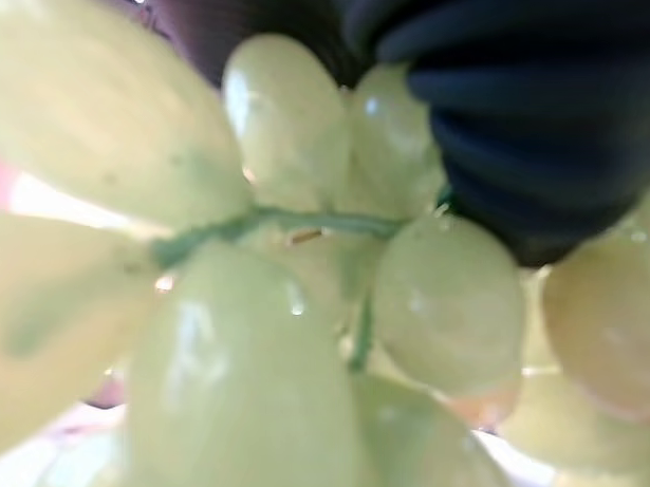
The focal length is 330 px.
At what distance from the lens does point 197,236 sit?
6.4 centimetres

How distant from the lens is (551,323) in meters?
0.066

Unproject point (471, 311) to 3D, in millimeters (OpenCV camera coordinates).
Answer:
(27, 13, 59)

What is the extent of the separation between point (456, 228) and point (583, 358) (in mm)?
34

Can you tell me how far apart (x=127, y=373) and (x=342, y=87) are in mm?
70

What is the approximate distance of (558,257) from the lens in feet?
0.213

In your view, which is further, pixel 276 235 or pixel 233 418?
pixel 276 235

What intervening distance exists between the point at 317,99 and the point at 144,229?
42 mm

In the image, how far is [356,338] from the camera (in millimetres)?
71

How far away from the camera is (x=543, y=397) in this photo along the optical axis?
2.61 inches

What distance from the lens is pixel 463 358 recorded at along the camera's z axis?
6.0 cm

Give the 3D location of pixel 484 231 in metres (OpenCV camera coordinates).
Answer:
(0.032, -0.002, 0.066)

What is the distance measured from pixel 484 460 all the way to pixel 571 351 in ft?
0.089

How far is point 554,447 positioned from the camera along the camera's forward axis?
65 millimetres

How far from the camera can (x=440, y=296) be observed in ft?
0.197

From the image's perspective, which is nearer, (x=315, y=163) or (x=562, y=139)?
(x=562, y=139)

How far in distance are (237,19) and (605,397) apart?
10.1 centimetres

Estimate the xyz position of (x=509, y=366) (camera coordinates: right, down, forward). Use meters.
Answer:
(0.036, 0.024, 0.062)

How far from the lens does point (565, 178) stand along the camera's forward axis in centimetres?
5.2

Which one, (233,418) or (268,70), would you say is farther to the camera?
(268,70)

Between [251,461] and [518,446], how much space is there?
6.1 centimetres
